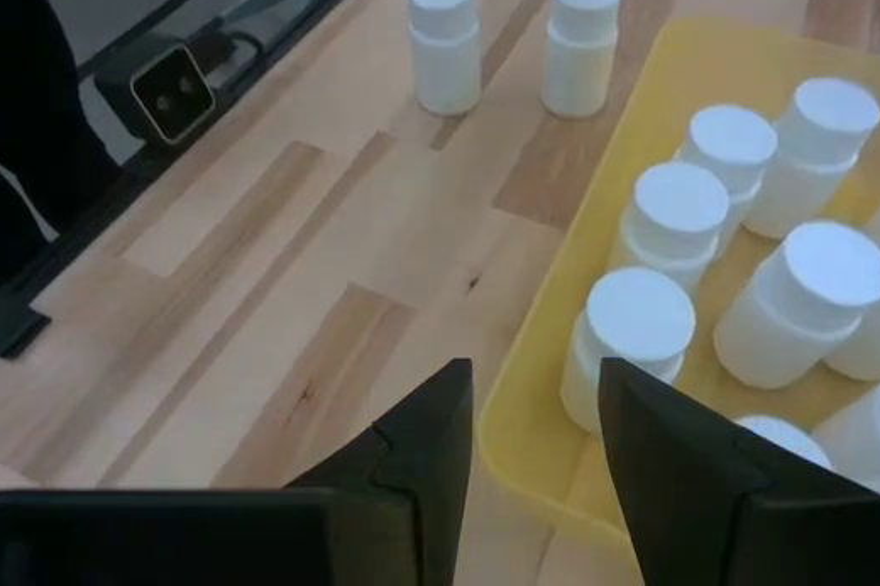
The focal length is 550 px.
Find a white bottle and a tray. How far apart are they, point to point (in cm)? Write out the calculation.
White bottle: at (826, 126), depth ≈ 22.8 cm
Tray: at (716, 61), depth ≈ 28.5 cm
Gap in the image plane ≈ 5.4 cm
Depth gap = 28.5 - 22.8 = 5.7 cm
Total distance = √(gap in the image plane² + depth gap²) = √(5.4² + 5.7²) = 7.9 cm
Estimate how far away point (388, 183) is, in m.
0.31
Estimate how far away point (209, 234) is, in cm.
29.3
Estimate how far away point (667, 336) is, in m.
0.18
